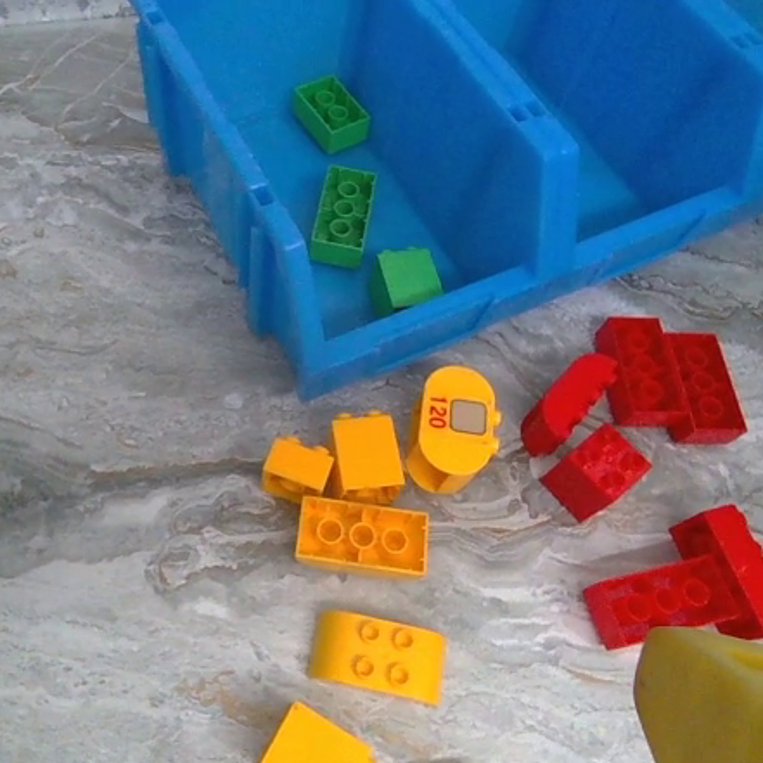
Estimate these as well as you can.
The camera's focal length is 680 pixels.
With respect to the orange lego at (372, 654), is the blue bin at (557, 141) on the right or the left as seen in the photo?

Right

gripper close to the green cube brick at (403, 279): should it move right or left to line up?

Right

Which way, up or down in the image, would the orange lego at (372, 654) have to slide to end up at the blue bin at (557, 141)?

Up

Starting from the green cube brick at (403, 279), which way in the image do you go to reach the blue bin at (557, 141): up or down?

Up

